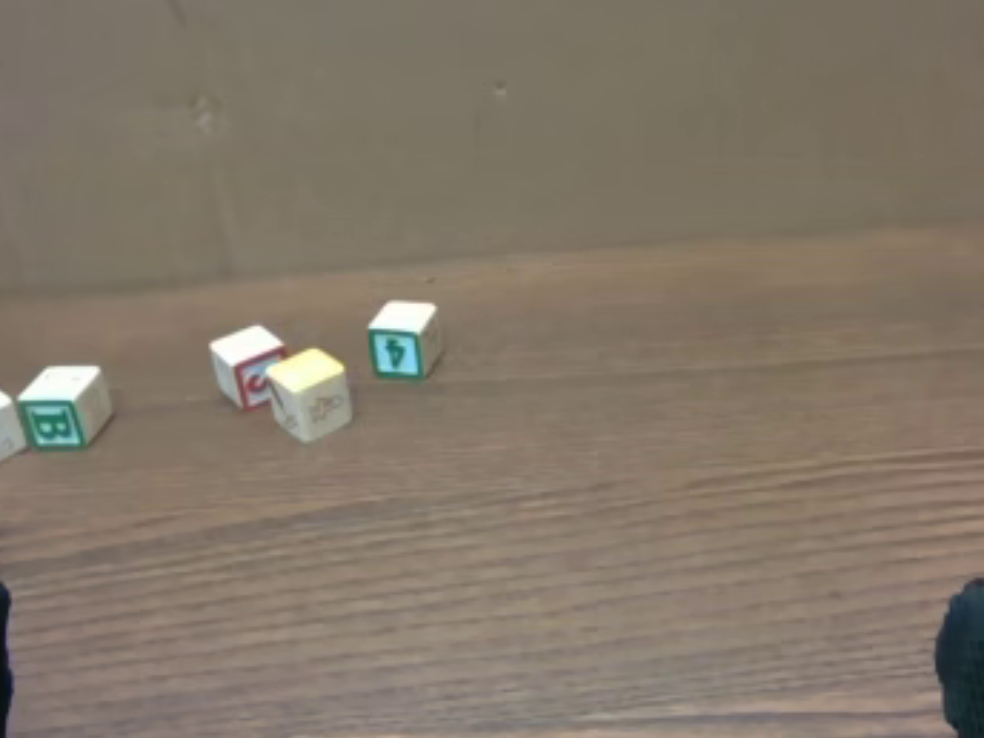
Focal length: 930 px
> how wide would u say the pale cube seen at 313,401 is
Roughly 3.8 centimeters.
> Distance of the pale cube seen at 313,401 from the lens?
It's roughly 45.0 centimeters from the lens.
